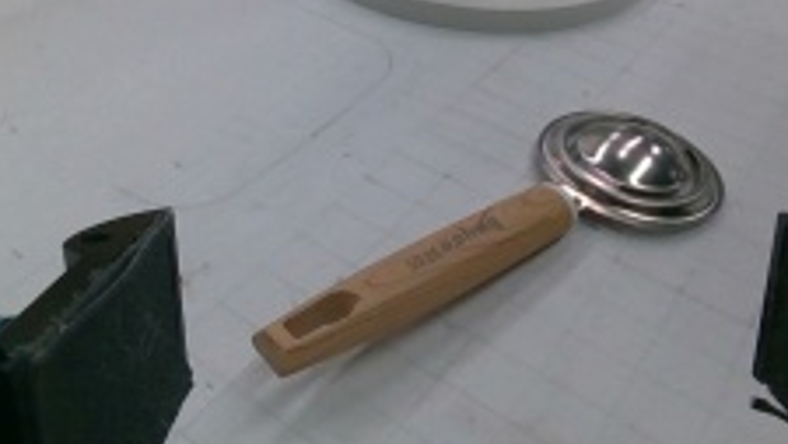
check: width of the handle < 40 millimetres? yep
Guess how far the handle is from the lens. Use mm. Digits only. 227
What depth would a depth sensor at the camera report for the scoop? Use mm. Digits only. 291
